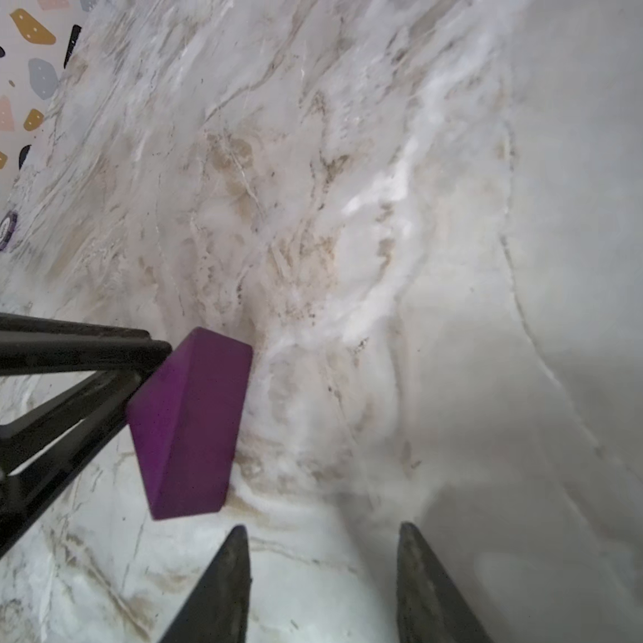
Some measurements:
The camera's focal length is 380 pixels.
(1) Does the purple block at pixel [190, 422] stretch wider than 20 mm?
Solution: Yes
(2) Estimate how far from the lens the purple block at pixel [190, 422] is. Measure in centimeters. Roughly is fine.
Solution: 12
